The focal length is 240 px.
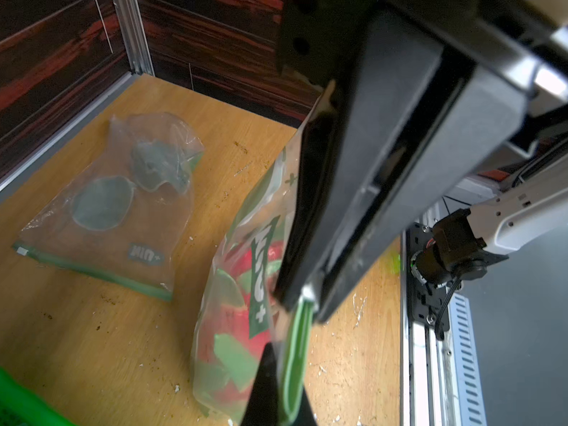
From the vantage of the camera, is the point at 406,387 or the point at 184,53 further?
the point at 184,53

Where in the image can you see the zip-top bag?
[229, 321]

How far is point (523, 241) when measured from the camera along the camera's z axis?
1.088ft

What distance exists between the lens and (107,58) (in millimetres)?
544

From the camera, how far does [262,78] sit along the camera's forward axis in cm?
59.5

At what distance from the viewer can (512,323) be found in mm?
469

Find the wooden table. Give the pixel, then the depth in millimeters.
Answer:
(68, 333), 312 millimeters

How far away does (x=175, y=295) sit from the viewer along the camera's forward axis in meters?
0.366

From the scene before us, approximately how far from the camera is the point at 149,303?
0.353m

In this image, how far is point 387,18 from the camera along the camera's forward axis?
0.064 meters

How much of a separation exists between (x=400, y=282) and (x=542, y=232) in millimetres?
210

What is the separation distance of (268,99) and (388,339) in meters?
0.566

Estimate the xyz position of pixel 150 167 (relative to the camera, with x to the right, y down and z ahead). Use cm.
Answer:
(-24.2, -7.7, 42.5)

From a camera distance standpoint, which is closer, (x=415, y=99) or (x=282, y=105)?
(x=415, y=99)

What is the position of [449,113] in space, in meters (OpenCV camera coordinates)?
(0.043, -0.024, 0.065)

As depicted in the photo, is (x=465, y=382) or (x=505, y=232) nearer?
(x=505, y=232)

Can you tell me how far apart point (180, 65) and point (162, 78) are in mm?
78

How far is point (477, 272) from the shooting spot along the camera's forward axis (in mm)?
379

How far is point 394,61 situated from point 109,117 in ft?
2.056
